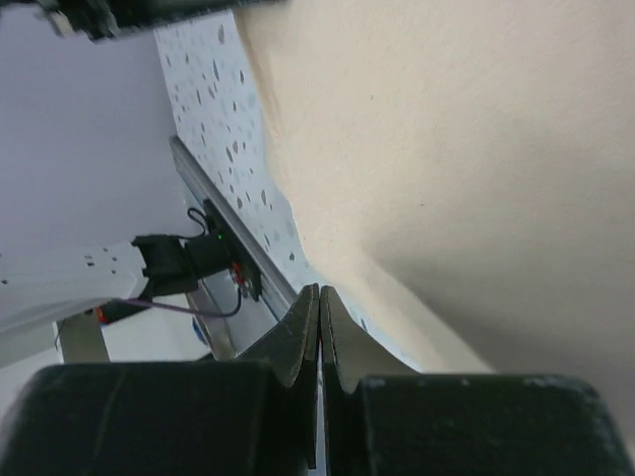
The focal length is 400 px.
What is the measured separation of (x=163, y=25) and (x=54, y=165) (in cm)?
62.8

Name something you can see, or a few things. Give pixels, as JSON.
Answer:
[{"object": "cloth", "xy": [448, 148]}]

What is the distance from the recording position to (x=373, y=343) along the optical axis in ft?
0.291

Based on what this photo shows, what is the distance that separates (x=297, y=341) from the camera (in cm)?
9.0

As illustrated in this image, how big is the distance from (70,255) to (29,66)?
328mm

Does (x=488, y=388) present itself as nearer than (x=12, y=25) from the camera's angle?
Yes

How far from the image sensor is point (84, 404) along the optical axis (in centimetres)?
3.2

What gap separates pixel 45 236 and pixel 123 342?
1821mm

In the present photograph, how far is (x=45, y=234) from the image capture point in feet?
2.470

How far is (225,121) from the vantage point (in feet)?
1.521

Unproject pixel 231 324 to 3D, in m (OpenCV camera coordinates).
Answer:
(-0.191, 0.192, 0.888)

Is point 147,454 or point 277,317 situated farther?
point 277,317

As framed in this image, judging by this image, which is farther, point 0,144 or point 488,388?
point 0,144

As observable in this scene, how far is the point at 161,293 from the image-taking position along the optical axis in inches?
21.96

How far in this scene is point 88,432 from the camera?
30mm

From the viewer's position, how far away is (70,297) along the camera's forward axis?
0.478 meters

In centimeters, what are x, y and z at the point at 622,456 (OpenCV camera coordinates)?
(2.3, 1.6, 2.9)
